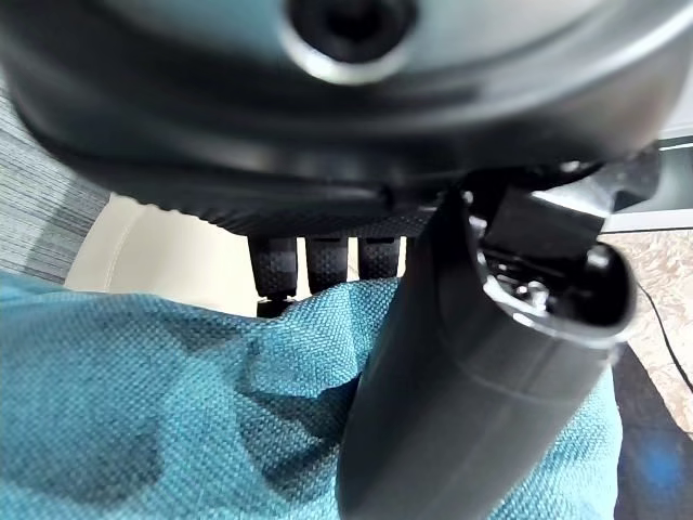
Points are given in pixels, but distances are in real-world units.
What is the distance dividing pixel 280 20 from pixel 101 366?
10.9 centimetres

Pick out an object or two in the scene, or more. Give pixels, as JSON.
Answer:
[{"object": "fabric", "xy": [162, 400]}]

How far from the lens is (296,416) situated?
0.090 m

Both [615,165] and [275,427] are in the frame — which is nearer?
[615,165]

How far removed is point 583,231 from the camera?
0.068m

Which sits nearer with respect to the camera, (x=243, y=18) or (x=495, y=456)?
(x=243, y=18)

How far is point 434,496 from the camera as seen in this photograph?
85mm

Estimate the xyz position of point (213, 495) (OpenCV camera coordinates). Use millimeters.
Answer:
(-40, 60, 88)

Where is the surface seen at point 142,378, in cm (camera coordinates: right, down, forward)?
(-6.6, 3.2, 9.9)

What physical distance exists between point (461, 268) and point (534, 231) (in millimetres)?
20

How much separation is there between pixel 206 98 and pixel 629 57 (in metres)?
0.066

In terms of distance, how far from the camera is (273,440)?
3.55 inches

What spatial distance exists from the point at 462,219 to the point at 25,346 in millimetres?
140

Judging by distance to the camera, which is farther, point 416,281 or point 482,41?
point 416,281

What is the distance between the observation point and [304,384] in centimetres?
9.0

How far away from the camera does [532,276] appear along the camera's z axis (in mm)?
71

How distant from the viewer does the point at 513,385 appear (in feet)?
0.208

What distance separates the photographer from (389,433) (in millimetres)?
83
